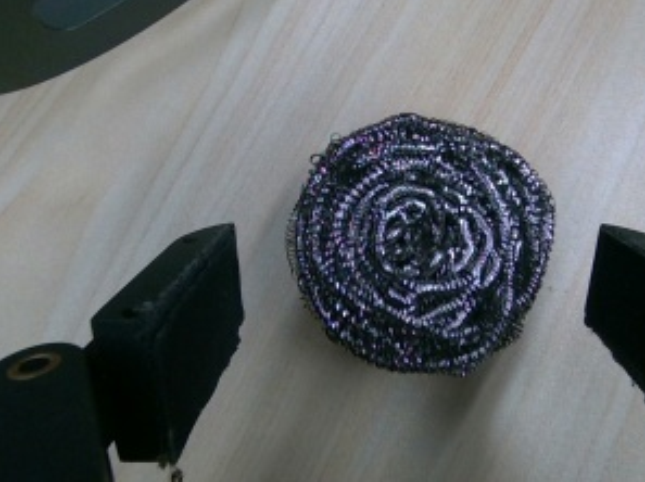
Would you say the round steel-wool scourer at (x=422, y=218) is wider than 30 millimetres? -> yes
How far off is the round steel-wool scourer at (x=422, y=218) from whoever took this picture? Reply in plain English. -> Somewhere near 96 millimetres.
